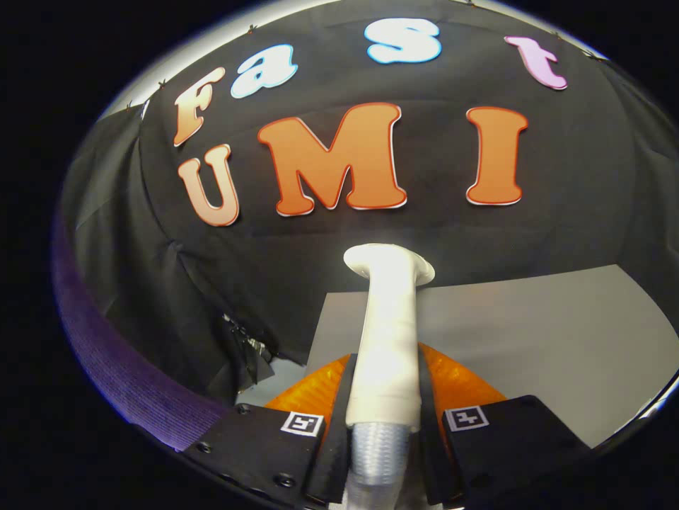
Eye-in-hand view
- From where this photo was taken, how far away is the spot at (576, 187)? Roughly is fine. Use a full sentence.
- The distance from the camera to the spot at (576, 187) is 363 millimetres.
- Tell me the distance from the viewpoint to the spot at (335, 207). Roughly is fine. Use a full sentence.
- The image puts the spot at (335, 207) at a depth of 644 millimetres.
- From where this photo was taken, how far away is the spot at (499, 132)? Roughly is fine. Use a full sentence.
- The distance from the camera to the spot at (499, 132) comes out to 380 millimetres.
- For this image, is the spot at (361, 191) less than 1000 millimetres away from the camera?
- yes
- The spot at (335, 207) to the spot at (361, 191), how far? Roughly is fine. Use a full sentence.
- In the real scene, the spot at (335, 207) and the spot at (361, 191) are separated by 96 millimetres, point to point.
